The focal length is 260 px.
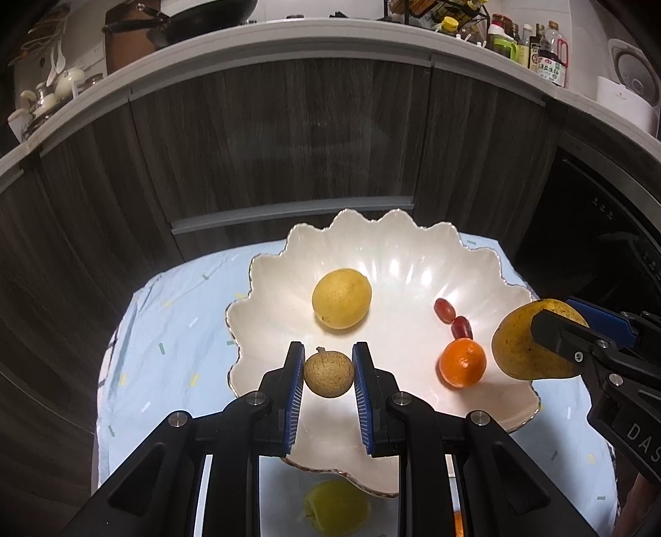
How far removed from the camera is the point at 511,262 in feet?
2.349

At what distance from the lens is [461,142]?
0.483 meters

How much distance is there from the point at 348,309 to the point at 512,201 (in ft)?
2.226

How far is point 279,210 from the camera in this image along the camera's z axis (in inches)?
21.75

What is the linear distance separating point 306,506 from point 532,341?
18.1cm

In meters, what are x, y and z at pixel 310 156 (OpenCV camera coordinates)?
(-0.040, -0.223, 0.486)

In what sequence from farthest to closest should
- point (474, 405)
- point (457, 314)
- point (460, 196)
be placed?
point (460, 196)
point (457, 314)
point (474, 405)

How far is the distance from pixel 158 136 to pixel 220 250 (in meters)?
0.316

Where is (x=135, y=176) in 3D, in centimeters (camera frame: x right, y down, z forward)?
(-42.1, -20.7, 42.4)

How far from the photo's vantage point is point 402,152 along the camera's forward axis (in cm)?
49.8

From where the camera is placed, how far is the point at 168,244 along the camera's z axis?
562 mm

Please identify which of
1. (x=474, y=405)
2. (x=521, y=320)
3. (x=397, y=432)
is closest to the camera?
(x=397, y=432)

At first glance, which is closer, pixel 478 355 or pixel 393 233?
pixel 478 355

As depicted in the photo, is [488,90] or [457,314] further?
[488,90]

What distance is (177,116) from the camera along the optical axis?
0.369m

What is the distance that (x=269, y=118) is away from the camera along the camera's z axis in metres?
0.417

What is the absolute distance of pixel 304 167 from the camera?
49.9 centimetres

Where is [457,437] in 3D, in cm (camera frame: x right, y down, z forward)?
(3.7, 4.7, 5.6)

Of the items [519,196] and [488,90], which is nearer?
[488,90]

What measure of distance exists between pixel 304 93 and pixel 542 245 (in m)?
0.723

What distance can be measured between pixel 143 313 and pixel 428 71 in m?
0.621

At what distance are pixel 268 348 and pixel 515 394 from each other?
22.0cm

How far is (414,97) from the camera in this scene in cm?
41.3
